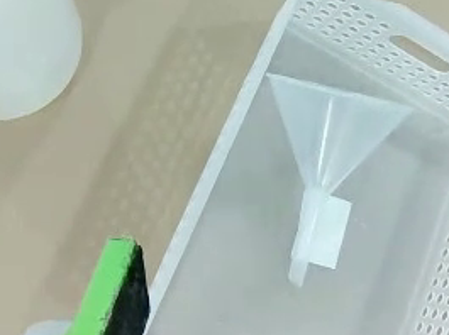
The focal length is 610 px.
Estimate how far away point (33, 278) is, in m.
0.348
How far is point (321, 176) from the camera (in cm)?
43.6
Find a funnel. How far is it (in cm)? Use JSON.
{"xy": [338, 127], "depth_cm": 44.5}
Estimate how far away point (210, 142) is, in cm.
41.2
